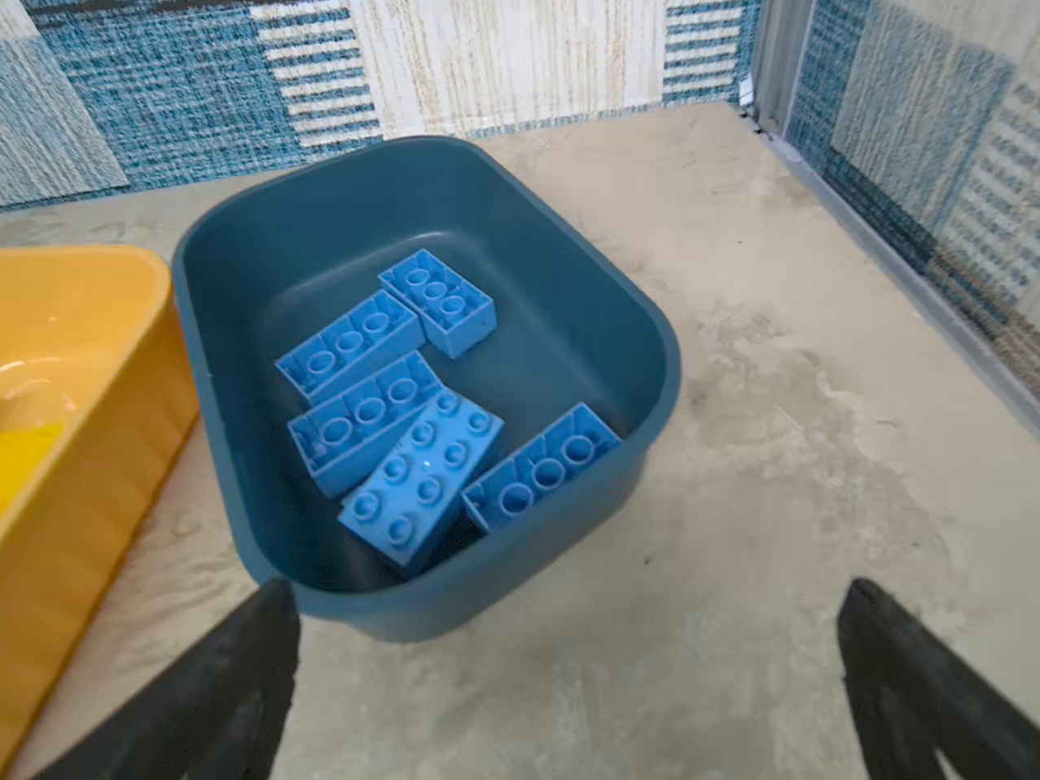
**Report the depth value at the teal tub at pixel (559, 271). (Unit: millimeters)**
Roughly 277 mm.

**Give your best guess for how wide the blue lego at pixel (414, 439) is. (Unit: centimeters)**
Roughly 3.1 cm.

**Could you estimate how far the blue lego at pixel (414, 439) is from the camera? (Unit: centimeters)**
21.7 cm.

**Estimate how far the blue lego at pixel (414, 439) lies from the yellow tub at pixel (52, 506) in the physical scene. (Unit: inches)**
They're about 4.7 in apart.

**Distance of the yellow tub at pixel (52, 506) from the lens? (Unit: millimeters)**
That's 184 mm.

